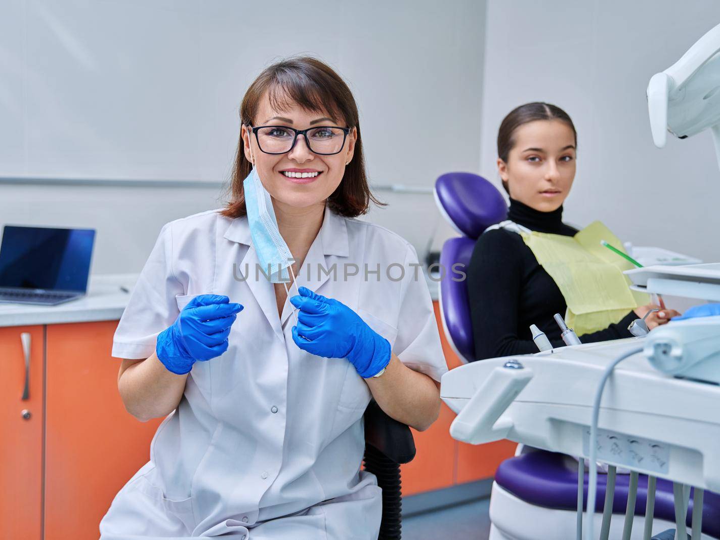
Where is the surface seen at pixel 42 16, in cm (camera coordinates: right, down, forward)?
(-100, -80, 205)

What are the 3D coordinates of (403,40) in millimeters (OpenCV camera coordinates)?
(187, -988, 2830)

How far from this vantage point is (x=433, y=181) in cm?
294

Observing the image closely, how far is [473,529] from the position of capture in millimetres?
2350

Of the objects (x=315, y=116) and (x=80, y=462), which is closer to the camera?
(x=315, y=116)

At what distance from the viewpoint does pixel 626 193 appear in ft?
8.05

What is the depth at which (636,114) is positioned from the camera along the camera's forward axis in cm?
241

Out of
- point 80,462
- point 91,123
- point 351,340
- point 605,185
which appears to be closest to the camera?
point 351,340

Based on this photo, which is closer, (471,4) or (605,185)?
(605,185)

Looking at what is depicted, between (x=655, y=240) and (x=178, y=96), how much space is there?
176cm

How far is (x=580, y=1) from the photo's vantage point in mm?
2625

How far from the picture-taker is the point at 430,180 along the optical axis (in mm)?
2930

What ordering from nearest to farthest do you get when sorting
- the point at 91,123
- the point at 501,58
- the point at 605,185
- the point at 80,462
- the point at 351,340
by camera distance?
the point at 351,340, the point at 80,462, the point at 91,123, the point at 605,185, the point at 501,58

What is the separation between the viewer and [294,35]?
254 cm

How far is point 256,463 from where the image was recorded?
114cm

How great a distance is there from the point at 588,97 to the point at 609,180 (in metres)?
0.35

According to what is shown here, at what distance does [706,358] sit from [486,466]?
6.36 feet

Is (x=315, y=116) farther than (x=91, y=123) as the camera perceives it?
No

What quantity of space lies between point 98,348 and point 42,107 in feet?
2.75

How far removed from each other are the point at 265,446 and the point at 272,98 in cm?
61

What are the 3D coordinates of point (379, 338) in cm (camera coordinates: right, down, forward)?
(3, 12, 114)

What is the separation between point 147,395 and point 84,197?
4.05 ft

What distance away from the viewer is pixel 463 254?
1852 mm
